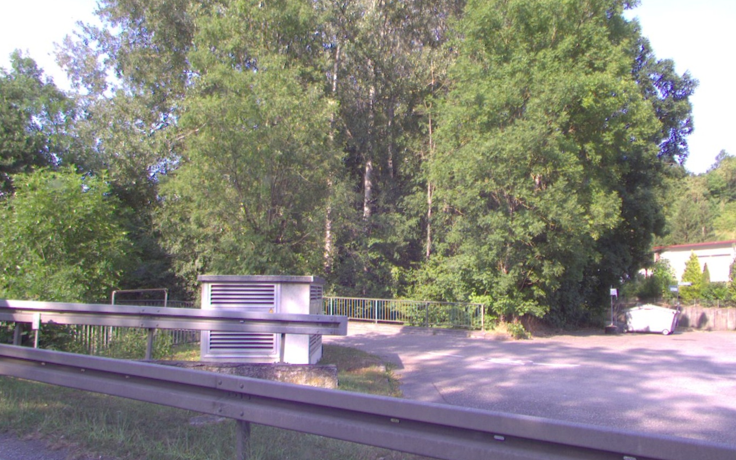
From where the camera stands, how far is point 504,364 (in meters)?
13.4

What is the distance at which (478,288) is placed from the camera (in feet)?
72.4

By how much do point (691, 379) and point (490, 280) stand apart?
9011 millimetres

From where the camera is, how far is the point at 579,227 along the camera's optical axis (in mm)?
18544

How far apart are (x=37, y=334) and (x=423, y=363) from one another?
850 centimetres

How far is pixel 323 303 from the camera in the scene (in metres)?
12.6

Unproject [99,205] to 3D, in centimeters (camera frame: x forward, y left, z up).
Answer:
(1625, 799, 69)

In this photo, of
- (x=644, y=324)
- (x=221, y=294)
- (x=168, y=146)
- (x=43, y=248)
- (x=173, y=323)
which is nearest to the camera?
(x=173, y=323)

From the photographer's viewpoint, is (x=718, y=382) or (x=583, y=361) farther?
(x=583, y=361)

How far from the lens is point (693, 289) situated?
43.5 metres

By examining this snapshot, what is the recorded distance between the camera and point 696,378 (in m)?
11.5

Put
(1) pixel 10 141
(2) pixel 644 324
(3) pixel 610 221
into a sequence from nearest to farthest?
(3) pixel 610 221 → (1) pixel 10 141 → (2) pixel 644 324

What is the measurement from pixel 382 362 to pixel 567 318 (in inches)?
583

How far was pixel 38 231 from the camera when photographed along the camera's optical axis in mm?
14763

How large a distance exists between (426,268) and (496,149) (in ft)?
43.1

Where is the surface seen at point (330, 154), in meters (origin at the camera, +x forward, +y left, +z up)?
(13.10, 0.91, 1.75)

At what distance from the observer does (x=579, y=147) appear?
64.5ft

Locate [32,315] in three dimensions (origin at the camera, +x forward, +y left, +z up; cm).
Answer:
(805, 500, -123)

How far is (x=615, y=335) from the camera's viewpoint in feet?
79.6

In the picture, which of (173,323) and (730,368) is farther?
(730,368)

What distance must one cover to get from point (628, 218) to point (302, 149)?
1918 centimetres

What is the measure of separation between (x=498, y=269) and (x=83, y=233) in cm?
1500

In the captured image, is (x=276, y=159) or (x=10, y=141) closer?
(x=276, y=159)
